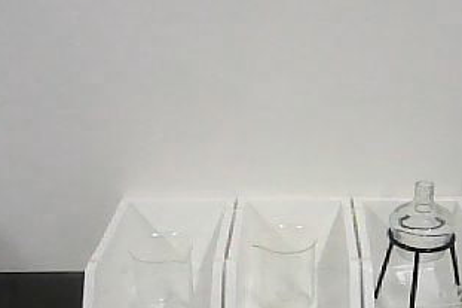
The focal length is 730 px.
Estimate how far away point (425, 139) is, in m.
0.97
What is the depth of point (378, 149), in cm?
97.8
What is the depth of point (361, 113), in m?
0.96
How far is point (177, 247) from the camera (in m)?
1.00
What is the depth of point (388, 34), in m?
0.92
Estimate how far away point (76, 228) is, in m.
1.02
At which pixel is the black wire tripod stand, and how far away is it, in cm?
(415, 250), 86.0 cm
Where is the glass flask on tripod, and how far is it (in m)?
(421, 231), 0.885 m
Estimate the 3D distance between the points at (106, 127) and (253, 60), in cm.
21.4
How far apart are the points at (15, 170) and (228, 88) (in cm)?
31.4
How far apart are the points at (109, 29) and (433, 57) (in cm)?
40.8
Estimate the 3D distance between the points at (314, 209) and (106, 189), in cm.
28.4
